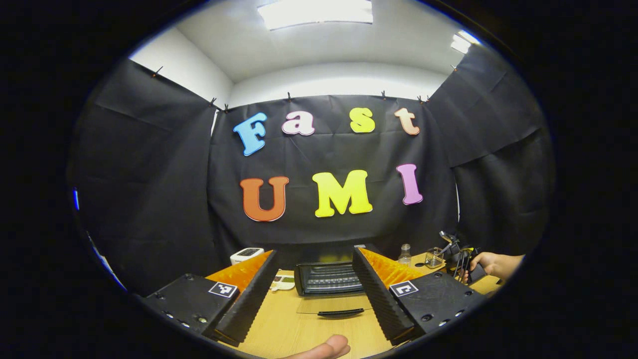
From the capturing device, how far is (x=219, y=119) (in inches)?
37.64

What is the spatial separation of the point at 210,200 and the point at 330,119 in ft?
3.338

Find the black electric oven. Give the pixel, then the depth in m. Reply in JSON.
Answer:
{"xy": [326, 276], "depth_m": 0.585}

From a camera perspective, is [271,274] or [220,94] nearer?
[271,274]

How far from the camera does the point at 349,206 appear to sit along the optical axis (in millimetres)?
882

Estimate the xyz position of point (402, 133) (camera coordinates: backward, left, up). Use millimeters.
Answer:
(-991, -627, 409)

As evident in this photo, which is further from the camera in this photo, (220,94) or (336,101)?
(220,94)

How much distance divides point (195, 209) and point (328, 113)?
3.706ft

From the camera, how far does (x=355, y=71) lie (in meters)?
1.484

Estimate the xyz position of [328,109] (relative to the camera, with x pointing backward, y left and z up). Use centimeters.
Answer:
(-106.0, -8.6, 61.4)

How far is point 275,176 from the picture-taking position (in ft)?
3.072

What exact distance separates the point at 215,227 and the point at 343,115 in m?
1.229

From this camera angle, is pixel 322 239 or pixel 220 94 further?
pixel 220 94

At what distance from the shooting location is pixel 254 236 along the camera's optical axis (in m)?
0.836

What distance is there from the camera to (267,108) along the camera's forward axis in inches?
40.91

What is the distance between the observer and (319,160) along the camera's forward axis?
37.95 inches

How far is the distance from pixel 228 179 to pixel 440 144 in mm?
1559

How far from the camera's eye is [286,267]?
78.9 centimetres
